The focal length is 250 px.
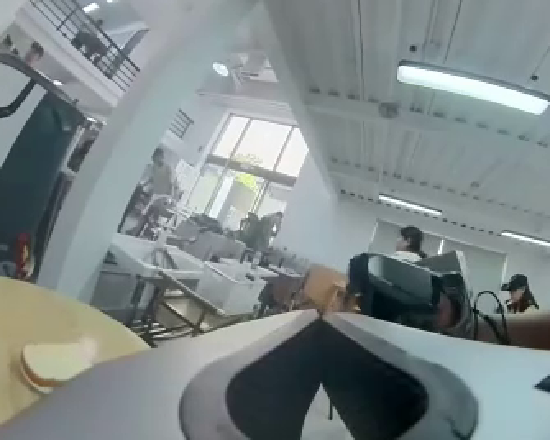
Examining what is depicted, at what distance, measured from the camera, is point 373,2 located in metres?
1.244

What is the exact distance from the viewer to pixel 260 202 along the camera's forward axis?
4.900 metres

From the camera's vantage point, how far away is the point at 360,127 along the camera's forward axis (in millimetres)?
2868

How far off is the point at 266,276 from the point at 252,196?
8.370 ft

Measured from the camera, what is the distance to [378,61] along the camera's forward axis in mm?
1751

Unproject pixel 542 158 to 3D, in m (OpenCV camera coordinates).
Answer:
(2.683, -0.548, 1.586)

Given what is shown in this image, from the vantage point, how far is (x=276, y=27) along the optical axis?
5.306 feet

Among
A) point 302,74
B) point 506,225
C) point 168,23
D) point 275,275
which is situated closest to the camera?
point 302,74

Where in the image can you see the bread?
(59, 365)

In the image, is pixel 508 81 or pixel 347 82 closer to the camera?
pixel 508 81

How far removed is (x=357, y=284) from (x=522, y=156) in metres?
2.884

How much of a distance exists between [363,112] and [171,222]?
315.6 centimetres

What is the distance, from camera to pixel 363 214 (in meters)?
4.648

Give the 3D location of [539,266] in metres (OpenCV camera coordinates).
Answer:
(5.294, 1.191, 3.390)

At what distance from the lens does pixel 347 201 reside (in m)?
4.791

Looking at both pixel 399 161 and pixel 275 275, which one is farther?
pixel 399 161

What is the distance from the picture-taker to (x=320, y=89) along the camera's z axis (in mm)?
2471

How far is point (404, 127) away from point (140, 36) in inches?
285.19
